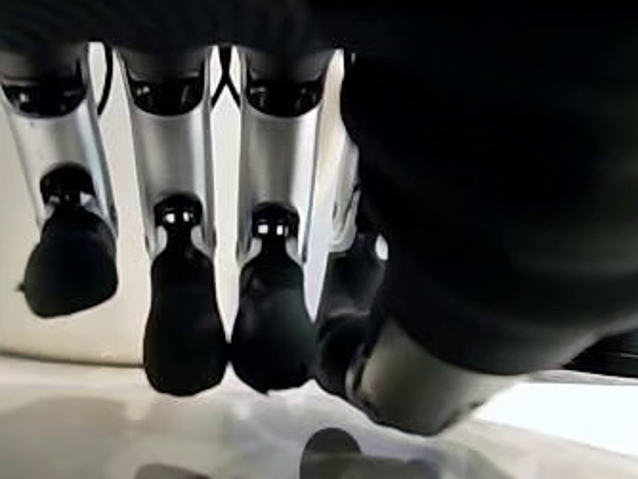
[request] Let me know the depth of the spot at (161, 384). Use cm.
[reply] 12.4 cm
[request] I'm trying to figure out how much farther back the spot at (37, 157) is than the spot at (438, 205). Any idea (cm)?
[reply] 6.0 cm
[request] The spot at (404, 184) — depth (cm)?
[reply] 6.8 cm
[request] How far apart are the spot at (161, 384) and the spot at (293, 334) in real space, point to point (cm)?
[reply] 3.1 cm
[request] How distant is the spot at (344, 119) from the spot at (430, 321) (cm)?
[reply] 3.0 cm
